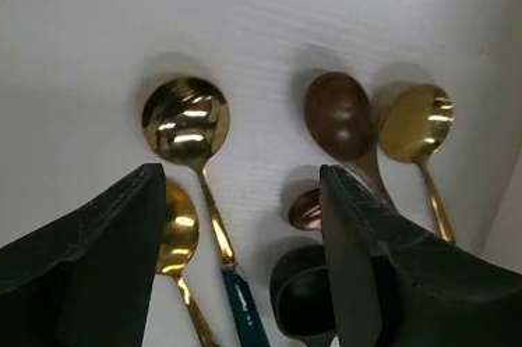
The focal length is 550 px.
[request] Could the gripper sweep through the whole left half of the photo and hit the copper spoon at (341, 123)?
[reply] no
[request] Where would you grab the copper spoon at (341, 123), its right or left side, to pull it in toward the middle of the image?
[reply] left
